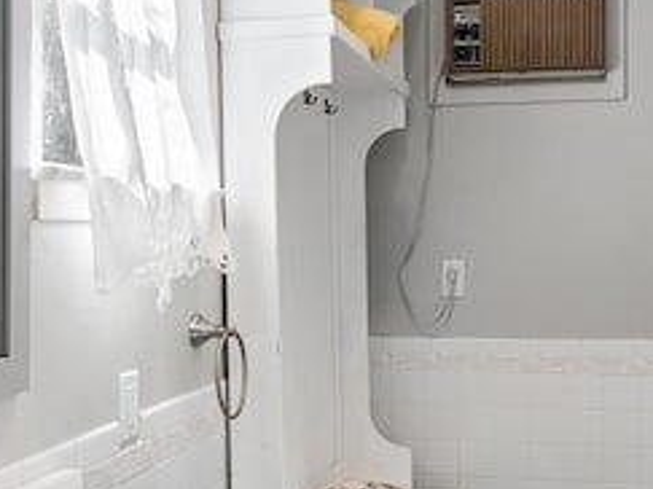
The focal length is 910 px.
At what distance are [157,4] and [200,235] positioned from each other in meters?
0.44

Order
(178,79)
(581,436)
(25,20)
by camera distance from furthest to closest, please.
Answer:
(581,436) > (178,79) > (25,20)

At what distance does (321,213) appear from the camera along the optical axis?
8.60 feet

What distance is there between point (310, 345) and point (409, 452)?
2.11ft

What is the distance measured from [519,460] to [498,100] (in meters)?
1.18

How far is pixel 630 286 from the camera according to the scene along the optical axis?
285 centimetres

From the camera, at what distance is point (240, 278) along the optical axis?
2.06 metres

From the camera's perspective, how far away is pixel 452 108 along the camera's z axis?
9.83 ft

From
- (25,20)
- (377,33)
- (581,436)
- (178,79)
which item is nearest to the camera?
(25,20)

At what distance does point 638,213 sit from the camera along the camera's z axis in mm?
2843

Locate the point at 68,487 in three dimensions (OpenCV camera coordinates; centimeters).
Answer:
(-39, 37, 140)

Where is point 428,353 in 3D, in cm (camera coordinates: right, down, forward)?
(34, 36, 300)

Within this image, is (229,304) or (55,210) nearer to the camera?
(55,210)

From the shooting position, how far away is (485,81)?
2949mm

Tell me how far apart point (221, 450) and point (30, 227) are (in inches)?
33.4

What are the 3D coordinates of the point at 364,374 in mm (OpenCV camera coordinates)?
(122, 414, 2866)

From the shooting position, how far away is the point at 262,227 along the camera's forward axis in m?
2.05

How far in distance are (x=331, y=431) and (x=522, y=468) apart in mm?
682

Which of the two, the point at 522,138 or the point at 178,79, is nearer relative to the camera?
the point at 178,79

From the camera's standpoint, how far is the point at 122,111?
5.05ft

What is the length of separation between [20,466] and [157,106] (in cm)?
68

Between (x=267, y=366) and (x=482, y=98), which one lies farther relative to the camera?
(x=482, y=98)

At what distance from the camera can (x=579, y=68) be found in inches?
112
